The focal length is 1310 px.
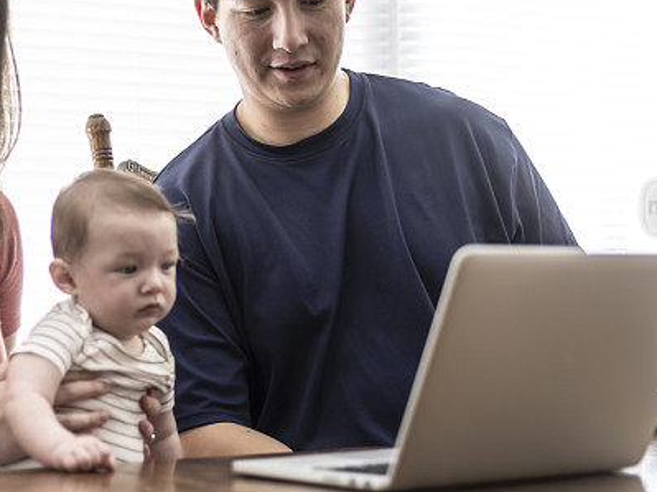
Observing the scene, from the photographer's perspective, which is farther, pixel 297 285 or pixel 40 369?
pixel 297 285

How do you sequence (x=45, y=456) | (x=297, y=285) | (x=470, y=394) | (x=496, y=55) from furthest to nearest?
(x=496, y=55)
(x=297, y=285)
(x=45, y=456)
(x=470, y=394)

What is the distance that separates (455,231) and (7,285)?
2.37 ft

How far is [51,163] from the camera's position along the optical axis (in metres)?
2.97

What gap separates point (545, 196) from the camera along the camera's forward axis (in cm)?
228

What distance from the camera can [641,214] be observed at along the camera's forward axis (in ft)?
12.9

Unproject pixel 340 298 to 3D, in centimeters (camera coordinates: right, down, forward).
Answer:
(2, 8, 209)

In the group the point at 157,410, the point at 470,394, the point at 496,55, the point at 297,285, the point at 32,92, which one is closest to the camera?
the point at 470,394

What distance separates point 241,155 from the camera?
7.08ft

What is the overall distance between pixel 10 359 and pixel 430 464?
618 millimetres

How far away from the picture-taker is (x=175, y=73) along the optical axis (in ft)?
10.3

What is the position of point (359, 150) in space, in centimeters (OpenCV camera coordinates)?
(5, -16, 217)

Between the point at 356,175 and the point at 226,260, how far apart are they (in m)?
0.26

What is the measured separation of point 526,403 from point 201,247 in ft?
3.29

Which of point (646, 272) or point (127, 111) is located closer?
point (646, 272)

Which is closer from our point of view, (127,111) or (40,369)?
(40,369)

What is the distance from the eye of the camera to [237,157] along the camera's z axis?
7.09 ft

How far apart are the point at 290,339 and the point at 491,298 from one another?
1.02 meters

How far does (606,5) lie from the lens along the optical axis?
389 cm

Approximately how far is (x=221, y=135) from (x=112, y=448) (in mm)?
739

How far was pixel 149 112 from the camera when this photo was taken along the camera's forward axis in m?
3.10

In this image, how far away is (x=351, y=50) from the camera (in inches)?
135

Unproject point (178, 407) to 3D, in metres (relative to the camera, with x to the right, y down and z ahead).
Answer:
(-0.23, 0.24, 1.99)
